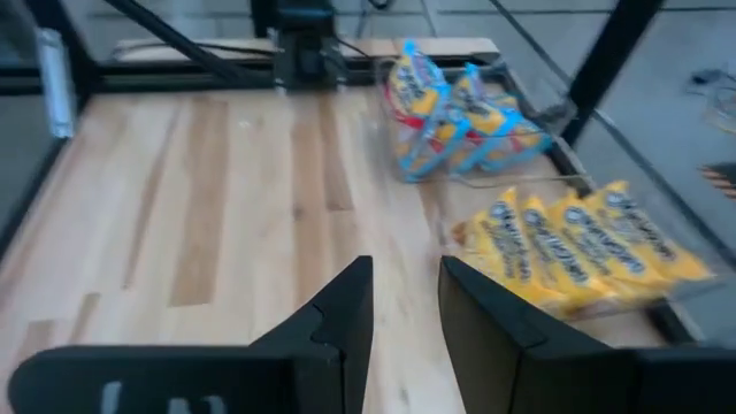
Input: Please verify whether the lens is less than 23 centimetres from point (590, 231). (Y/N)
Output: N
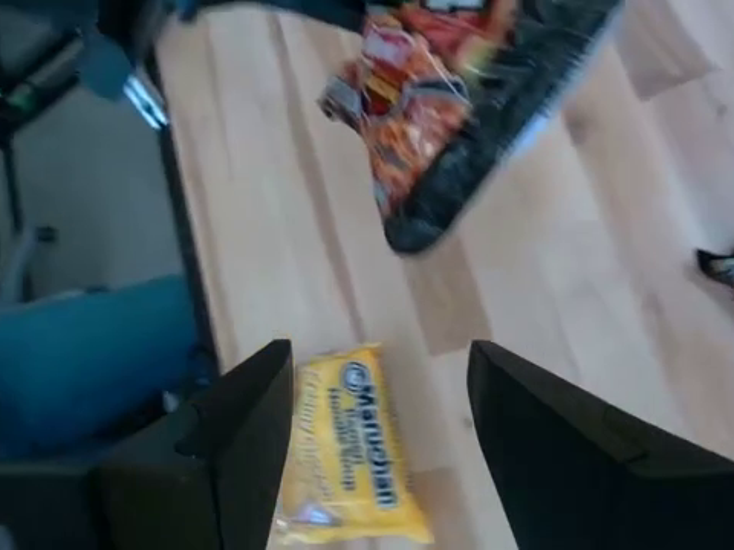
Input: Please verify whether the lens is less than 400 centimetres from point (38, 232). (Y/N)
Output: Y
